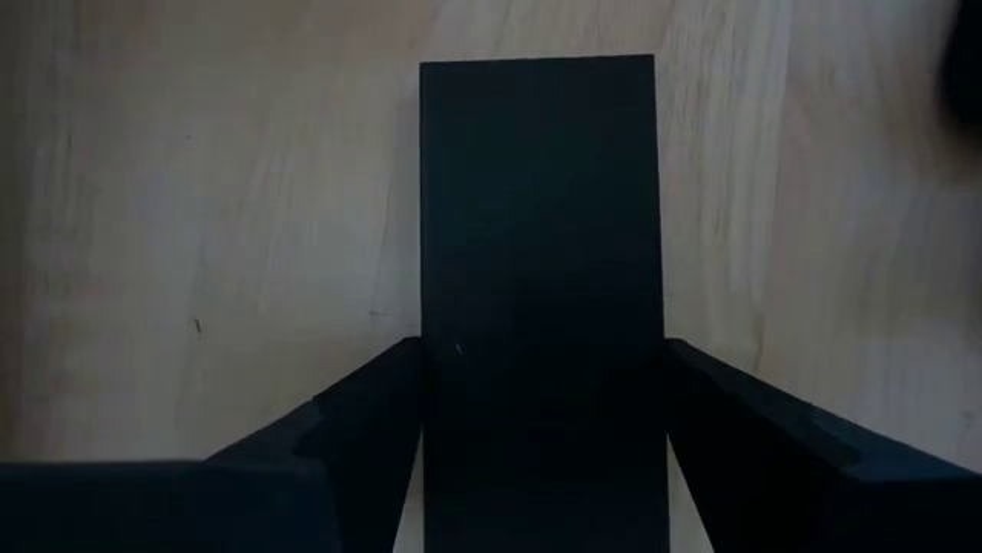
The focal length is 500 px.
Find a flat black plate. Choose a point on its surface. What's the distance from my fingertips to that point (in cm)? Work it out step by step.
Where the fingertips would meet: pixel (541, 363), depth ≈ 10.9 cm
Flat black plate: pixel (536, 231), depth ≈ 9.4 cm
Forward = object depth − fingertip depth = 9.4 − 10.9 = -1.5 cm
Right of the fingertips ≈ -0.2 cm
Down from the fingertips ≈ -2.7 cm
Straight-line distance = √(forward² + right² + down²) = √((-1.5)² + (-0.2)² + (-2.7)²) = 3.1 cm
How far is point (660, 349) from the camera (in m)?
0.09
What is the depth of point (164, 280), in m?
0.10
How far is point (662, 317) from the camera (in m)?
0.09
